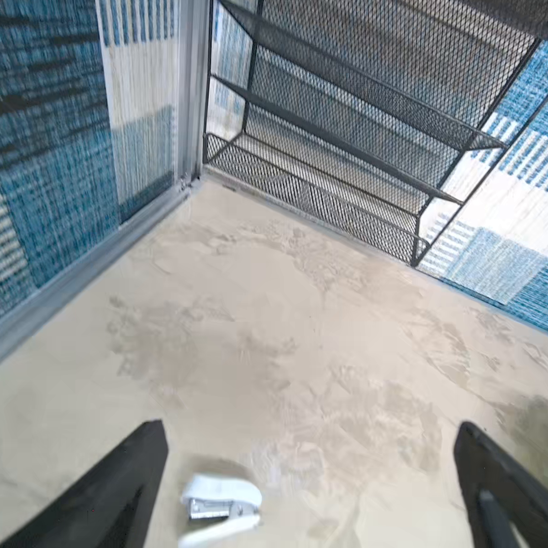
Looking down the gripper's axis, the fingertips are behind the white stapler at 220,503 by 71 mm.
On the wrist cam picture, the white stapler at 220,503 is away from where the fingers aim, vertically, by 166 mm down.
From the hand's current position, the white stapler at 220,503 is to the left.
